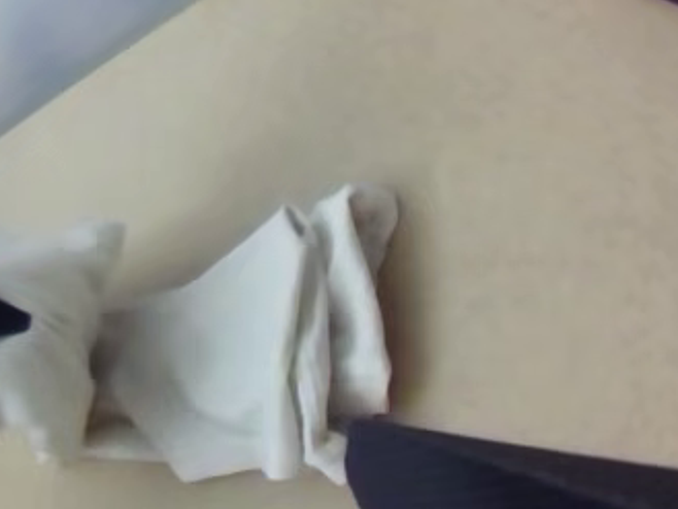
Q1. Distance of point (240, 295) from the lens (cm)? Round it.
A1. about 41 centimeters

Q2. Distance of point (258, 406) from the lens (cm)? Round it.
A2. about 39 centimeters

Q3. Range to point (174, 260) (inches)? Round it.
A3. about 21 inches

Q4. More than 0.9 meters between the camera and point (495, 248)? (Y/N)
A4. N

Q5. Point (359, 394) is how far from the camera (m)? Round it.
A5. about 0.38 meters

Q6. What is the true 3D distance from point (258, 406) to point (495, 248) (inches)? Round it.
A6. about 6 inches

